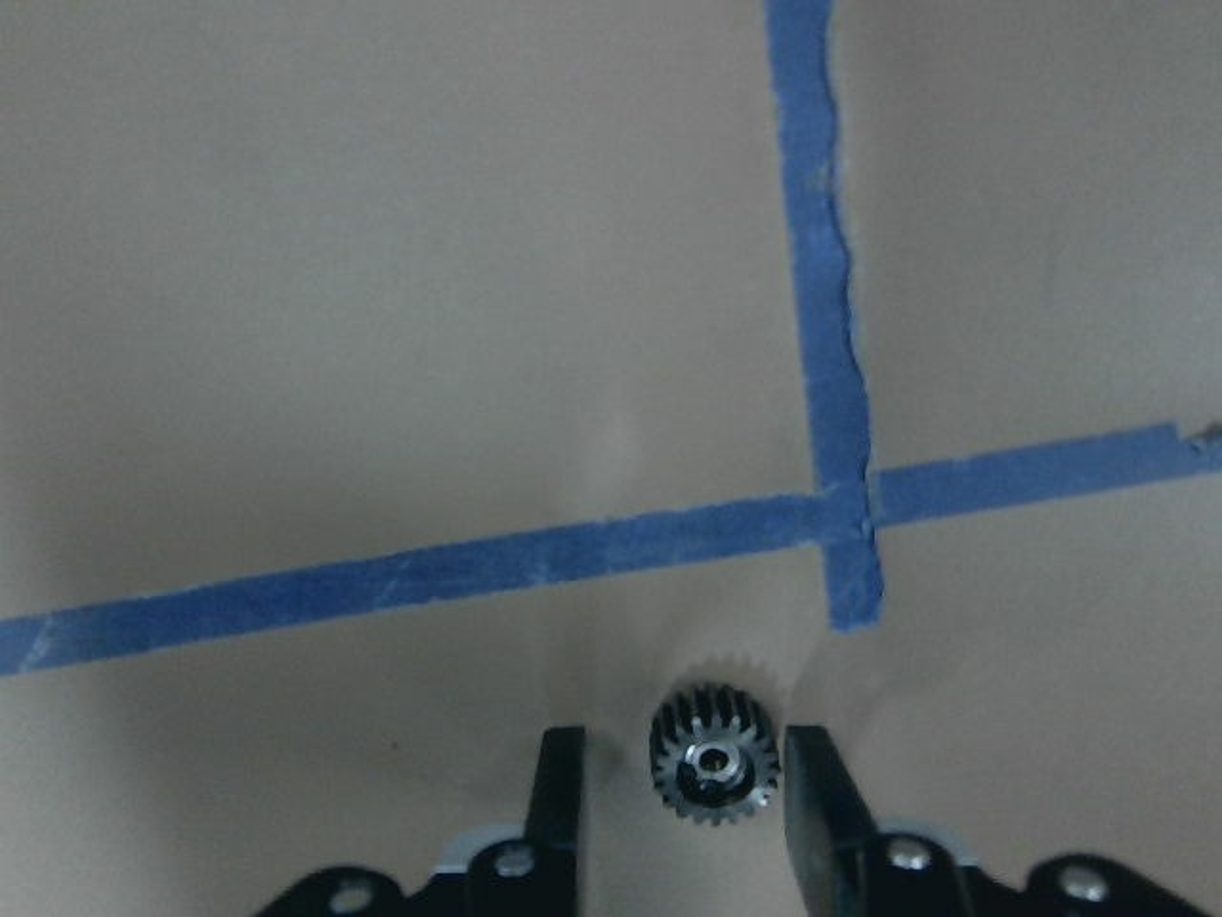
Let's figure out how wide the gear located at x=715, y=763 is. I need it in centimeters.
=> about 2.2 cm
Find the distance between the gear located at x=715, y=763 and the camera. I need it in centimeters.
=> about 15.5 cm
